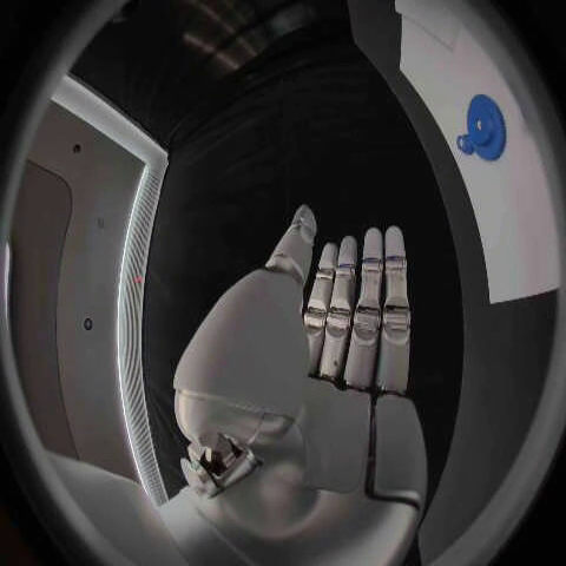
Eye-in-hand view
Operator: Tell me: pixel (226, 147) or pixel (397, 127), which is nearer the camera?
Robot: Pixel (397, 127).
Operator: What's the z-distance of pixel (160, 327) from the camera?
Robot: 929 millimeters.
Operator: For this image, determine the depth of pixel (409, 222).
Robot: 473 millimeters.
